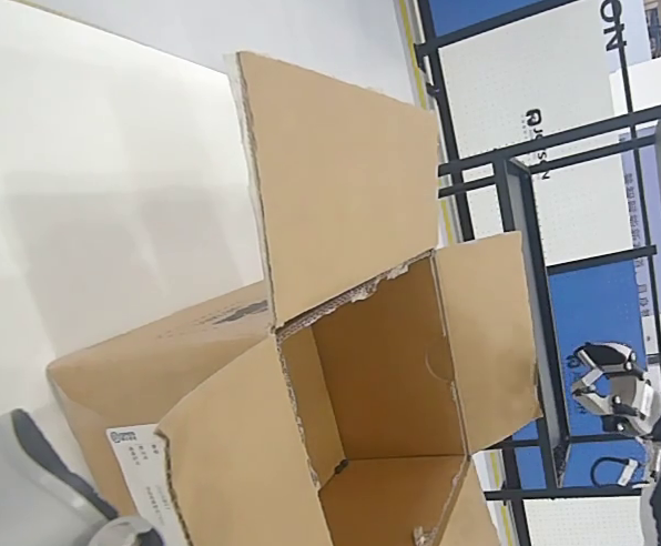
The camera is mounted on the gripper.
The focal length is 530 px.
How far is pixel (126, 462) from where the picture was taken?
0.316 m
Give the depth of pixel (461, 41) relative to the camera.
3.325 m
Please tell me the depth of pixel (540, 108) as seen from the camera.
3.154 m
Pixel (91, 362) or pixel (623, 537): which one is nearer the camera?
pixel (91, 362)
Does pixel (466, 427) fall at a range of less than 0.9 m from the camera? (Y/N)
Y
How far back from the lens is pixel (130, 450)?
0.312 m
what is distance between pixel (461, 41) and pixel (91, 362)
3.437 m
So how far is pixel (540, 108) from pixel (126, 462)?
3.313 m
